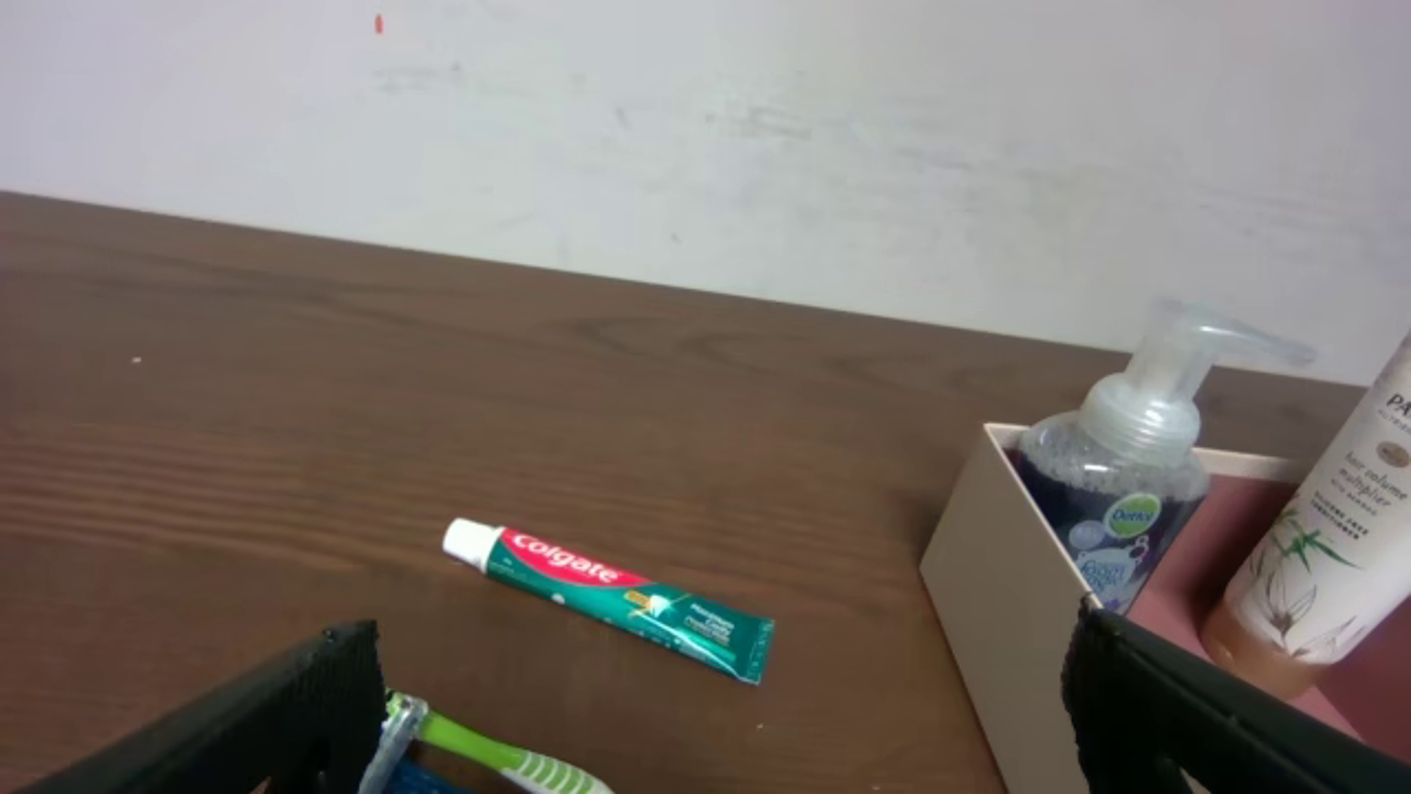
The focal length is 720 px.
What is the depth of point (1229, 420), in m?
0.584
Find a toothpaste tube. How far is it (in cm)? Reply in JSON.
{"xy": [717, 636], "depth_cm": 29.3}
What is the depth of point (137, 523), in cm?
30.2
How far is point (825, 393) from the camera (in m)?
0.503
